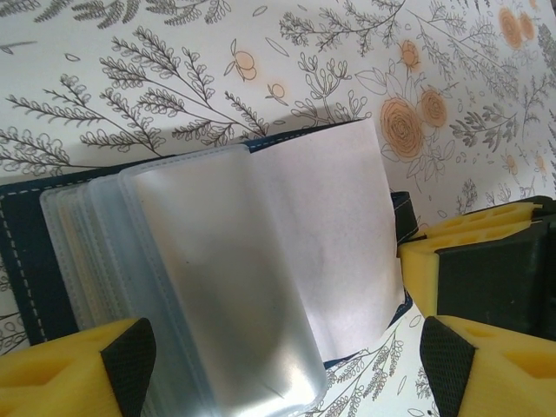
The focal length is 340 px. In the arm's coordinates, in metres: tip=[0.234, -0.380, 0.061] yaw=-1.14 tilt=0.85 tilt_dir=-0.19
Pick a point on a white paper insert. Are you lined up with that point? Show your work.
White paper insert: at (339, 234)
Spot straight below the gripper: (255, 325)
Gap right in the image ~ 0.044 m
Gap up in the image ~ 0.033 m
Image right, in the arm's axes = (cos(yaw), sin(yaw)) = (cos(-1.14), sin(-1.14)) = (0.418, -0.909)
Image up, in the arm's axes = (-sin(yaw), cos(yaw)) = (0.909, 0.418)
Move = gap right * image right + gap up * image up = 0.044 * (0.418, -0.909) + 0.033 * (0.909, 0.418) = (0.048, -0.026) m
New position = tip + move = (0.234, -0.380) + (0.048, -0.026) = (0.282, -0.406) m
Length of the move = sqrt(0.048**2 + (-0.026)**2) = 0.055 m
Lined up (within 0.02 m)? 0.055 >= 0.02, so no
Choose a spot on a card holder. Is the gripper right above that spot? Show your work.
Card holder: at (22, 261)
Spot straight below the gripper: (255, 325)
Gap right in the image ~ -0.066 m
Gap up in the image ~ 0.020 m
Image right, in the arm's axes = (cos(yaw), sin(yaw)) = (cos(-1.14), sin(-1.14)) = (0.418, -0.909)
Image up, in the arm's axes = (-sin(yaw), cos(yaw)) = (0.909, 0.418)
Move = gap right * image right + gap up * image up = -0.066 * (0.418, -0.909) + 0.020 * (0.909, 0.418) = (-0.009, 0.068) m
New position = tip + move = (0.234, -0.380) + (-0.009, 0.068) = (0.225, -0.312) m
Length of the move = sqrt((-0.009)**2 + 0.068**2) = 0.069 m
Lined up (within 0.02 m)? 0.069 >= 0.02, so no
